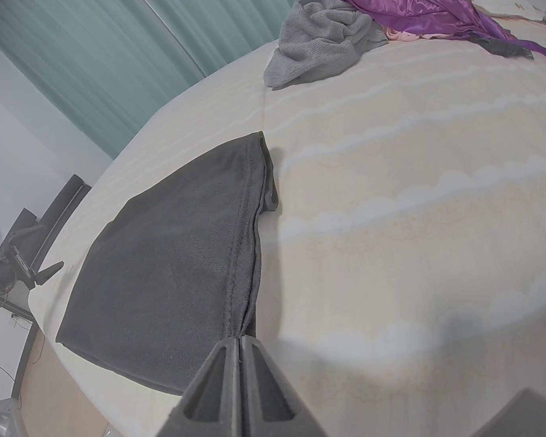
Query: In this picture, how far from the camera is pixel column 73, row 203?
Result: 60.4 in
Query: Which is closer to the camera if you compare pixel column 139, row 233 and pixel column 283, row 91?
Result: pixel column 139, row 233
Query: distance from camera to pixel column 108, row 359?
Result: 4.6 in
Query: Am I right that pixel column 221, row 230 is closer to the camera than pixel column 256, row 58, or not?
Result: yes
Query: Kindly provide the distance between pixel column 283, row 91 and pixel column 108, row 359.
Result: 16.1 in
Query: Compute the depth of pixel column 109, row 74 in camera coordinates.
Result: 49.2 in
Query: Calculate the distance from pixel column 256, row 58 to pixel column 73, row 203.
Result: 86.8 in
